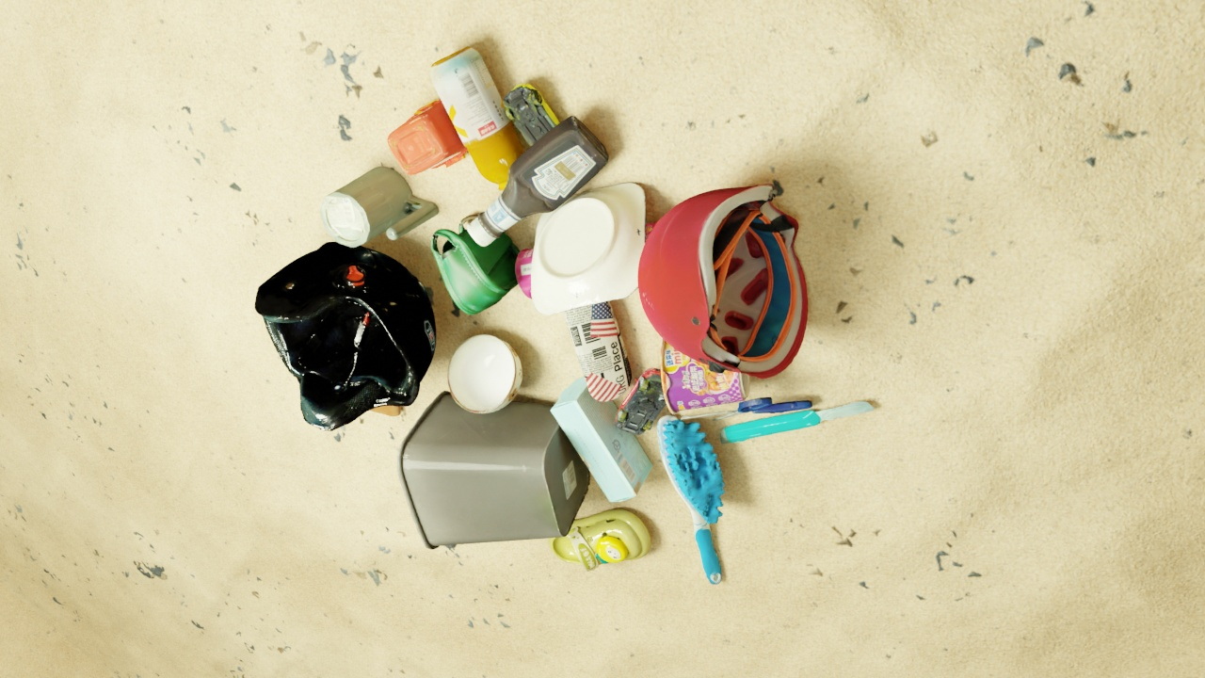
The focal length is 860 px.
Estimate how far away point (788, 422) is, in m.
1.14
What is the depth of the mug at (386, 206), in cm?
118.1
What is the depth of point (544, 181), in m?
1.04
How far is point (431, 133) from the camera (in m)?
1.07
